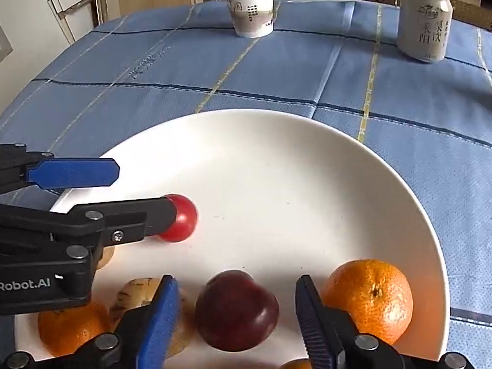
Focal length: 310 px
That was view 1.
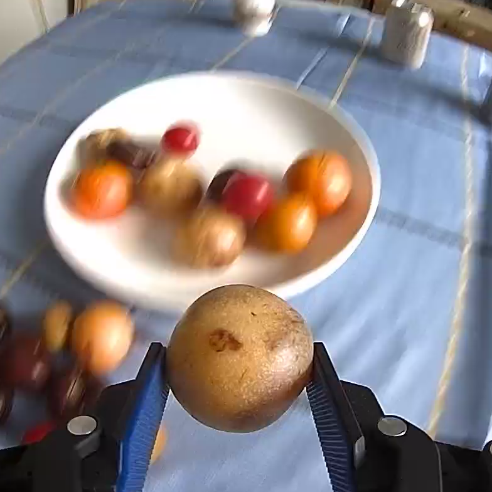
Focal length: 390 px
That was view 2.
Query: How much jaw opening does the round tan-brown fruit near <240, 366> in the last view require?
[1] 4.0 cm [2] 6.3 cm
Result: 1
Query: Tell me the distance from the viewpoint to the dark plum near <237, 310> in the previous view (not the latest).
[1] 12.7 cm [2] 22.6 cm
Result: 1
